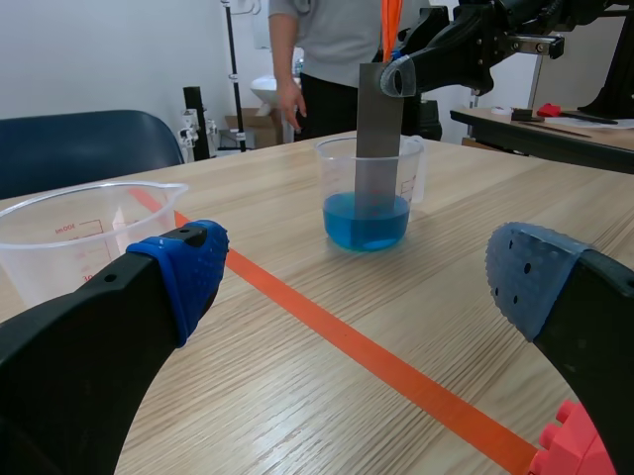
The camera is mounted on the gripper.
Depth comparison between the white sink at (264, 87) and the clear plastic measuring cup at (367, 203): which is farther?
The white sink

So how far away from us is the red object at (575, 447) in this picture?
132 millimeters

